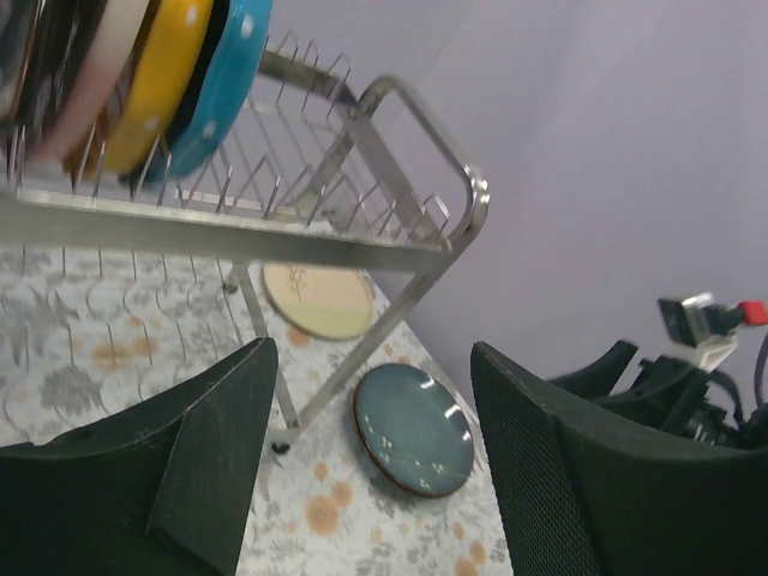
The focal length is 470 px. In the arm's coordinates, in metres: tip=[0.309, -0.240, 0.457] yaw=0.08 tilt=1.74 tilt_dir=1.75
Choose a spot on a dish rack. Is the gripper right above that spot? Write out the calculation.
Dish rack: at (307, 189)
Spot straight below the gripper: below the image
Gap right in the image: about 0.007 m
Gap up in the image: about 0.394 m
Image right, in the arm's axes = (cos(yaw), sin(yaw)) = (cos(0.08), sin(0.08)) = (0.997, 0.080)
Image up, in the arm's axes = (-sin(yaw), cos(yaw)) = (-0.080, 0.997)
Move = gap right * image right + gap up * image up = 0.007 * (0.997, 0.080) + 0.394 * (-0.080, 0.997) = (-0.025, 0.393) m
Goal = tip + move = (0.309, -0.240) + (-0.025, 0.393) = (0.284, 0.153) m
Length of the move = sqrt((-0.025)^2 + 0.393^2) = 0.394 m
Lined up (within 0.02 m)? 0.394 >= 0.02, so no
